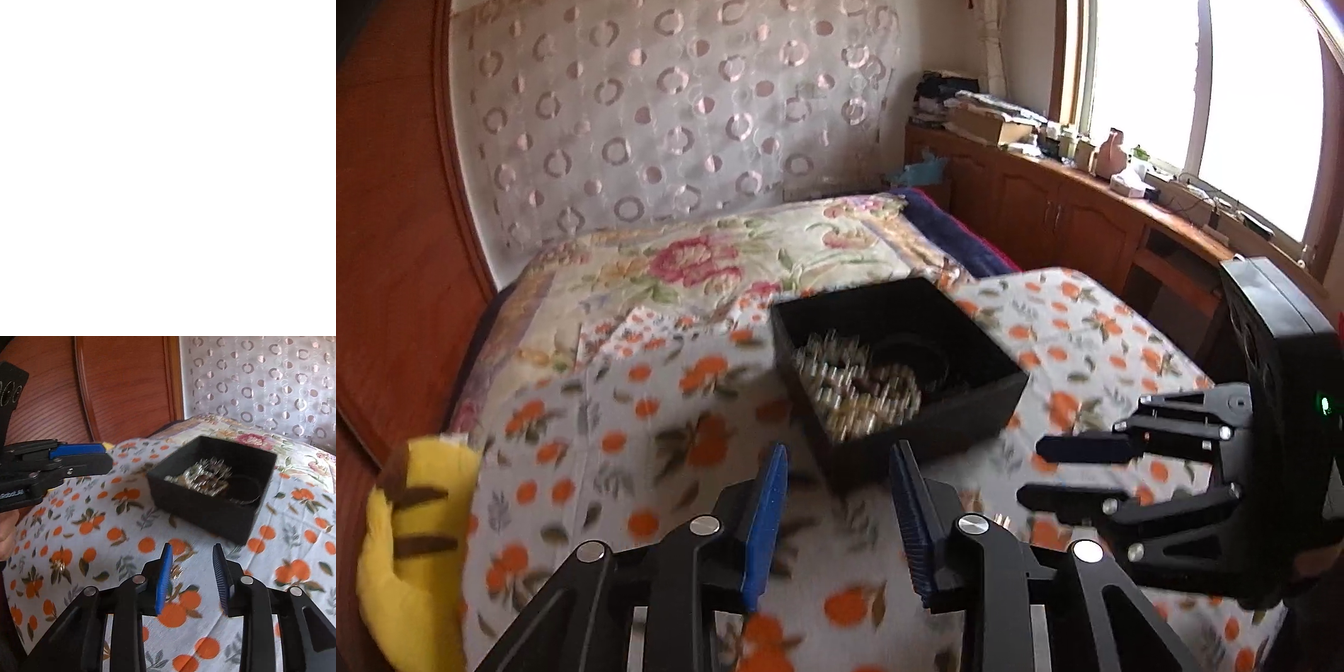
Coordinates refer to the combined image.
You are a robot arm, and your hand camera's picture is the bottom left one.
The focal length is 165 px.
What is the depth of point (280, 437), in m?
1.036
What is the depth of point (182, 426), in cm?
107.7
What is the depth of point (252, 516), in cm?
13.2
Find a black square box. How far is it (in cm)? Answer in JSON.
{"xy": [201, 509], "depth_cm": 16.4}
